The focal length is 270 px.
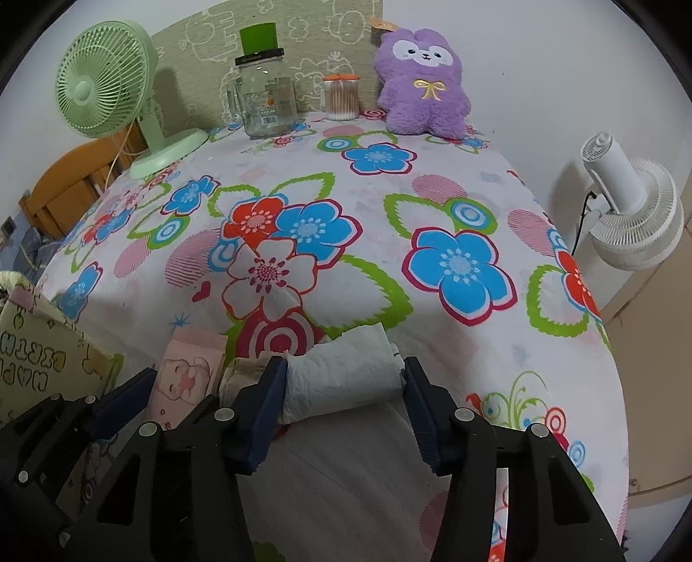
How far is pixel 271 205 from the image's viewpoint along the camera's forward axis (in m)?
0.222

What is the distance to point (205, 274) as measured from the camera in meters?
0.177

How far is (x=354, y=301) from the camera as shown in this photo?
156 mm

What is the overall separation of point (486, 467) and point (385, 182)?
0.238 m

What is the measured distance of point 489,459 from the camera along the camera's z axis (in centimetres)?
5.3

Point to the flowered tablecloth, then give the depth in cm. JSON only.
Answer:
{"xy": [433, 182], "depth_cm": 23.4}

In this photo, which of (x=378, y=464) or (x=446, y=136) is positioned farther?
(x=446, y=136)

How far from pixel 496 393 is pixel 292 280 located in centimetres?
13.8

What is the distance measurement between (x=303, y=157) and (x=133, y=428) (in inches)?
12.10

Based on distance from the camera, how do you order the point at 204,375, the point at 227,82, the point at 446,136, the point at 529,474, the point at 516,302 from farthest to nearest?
the point at 227,82
the point at 446,136
the point at 516,302
the point at 204,375
the point at 529,474

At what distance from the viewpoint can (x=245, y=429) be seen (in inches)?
2.76

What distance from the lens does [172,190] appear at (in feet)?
0.895

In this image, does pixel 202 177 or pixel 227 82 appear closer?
pixel 202 177

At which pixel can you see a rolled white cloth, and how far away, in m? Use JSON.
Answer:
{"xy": [344, 374], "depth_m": 0.109}

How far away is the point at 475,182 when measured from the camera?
236mm

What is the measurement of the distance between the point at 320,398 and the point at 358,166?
0.767ft

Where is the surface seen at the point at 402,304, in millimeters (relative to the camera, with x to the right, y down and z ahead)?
(34, 5, 153)

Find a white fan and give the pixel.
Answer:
[632,208]

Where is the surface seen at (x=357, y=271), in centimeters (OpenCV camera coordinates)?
(0.8, -1.6, 17.0)

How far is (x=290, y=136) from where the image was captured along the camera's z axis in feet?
1.085
